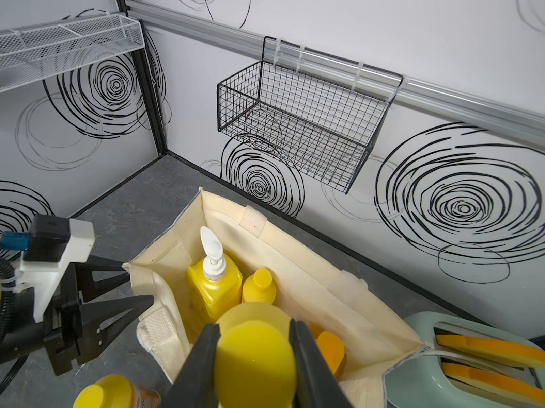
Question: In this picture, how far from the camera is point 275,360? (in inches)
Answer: 3.0 inches

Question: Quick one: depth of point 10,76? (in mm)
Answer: 377 millimetres

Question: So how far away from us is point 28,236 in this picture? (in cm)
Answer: 17.2 centimetres

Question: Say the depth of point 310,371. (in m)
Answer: 0.068 metres

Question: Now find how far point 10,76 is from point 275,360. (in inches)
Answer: 24.7 inches

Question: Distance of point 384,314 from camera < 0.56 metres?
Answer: yes

